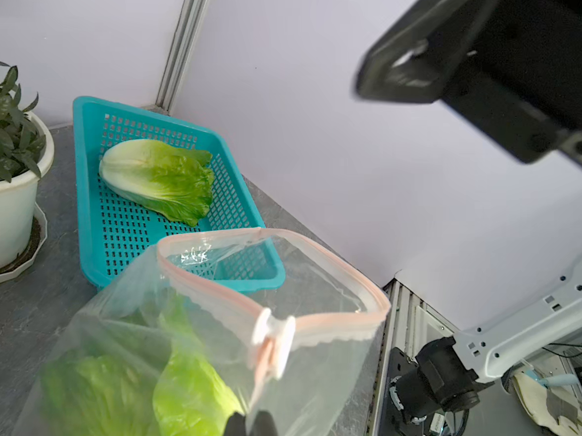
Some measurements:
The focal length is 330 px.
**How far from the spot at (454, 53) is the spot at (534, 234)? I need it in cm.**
Measured in 3D, the distance from the spot at (534, 234) to the spot at (454, 53) is 71.0 cm.

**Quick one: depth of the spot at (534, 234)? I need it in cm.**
In camera coordinates, the spot at (534, 234) has a depth of 72.4 cm.

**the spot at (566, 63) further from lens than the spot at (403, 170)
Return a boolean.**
false

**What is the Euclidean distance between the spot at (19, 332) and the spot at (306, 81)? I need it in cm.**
Measured in 3D, the distance from the spot at (19, 332) to the spot at (306, 81) is 66.8 cm.

